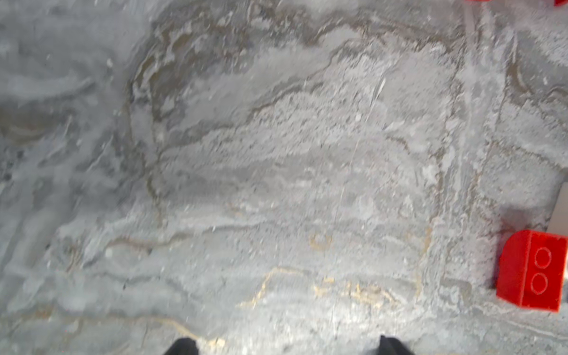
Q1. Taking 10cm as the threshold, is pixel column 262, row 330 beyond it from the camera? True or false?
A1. True

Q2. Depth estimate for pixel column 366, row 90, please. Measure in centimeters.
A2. The depth is 20.6cm.

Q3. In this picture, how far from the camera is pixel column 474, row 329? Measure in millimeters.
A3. About 224mm from the camera.

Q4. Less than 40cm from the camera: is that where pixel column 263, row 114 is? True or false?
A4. True

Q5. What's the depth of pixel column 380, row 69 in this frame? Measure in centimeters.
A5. Roughly 20.8cm from the viewpoint.

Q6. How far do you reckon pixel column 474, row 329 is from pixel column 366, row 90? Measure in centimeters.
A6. Around 17.6cm, point to point.

